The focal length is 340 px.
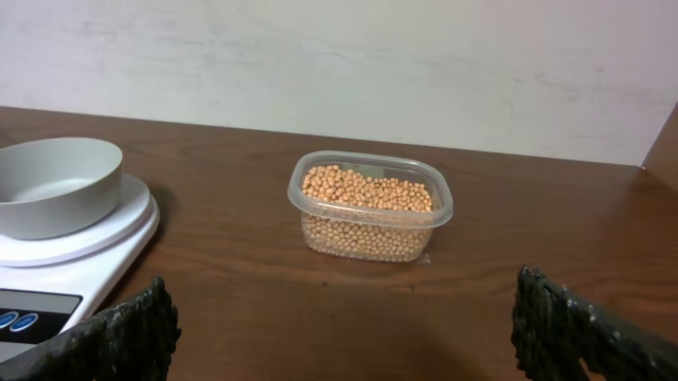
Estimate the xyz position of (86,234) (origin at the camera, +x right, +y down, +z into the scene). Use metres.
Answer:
(-0.215, 0.039, 0.293)

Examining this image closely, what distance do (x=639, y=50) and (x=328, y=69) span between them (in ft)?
1.623

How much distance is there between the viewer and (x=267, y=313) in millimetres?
288

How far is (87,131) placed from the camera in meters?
0.552

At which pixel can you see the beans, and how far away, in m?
[364,191], 0.368 m

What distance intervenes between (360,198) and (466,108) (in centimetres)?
34.8

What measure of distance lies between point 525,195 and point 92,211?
0.530 meters

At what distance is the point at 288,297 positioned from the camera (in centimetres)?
30.4

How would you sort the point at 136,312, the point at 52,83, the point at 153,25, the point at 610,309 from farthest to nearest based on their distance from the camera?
1. the point at 52,83
2. the point at 153,25
3. the point at 610,309
4. the point at 136,312

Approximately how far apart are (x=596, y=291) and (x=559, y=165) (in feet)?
1.067

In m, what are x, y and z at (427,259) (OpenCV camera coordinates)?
(0.097, 0.075, 0.364)

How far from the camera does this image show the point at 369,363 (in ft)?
0.845

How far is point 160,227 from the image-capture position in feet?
1.214

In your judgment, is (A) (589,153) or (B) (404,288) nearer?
(B) (404,288)

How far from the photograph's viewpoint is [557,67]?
0.557 m

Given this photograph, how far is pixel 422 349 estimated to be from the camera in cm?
27.2

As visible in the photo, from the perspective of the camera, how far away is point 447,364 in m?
0.262

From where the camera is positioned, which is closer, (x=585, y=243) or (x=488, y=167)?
(x=585, y=243)
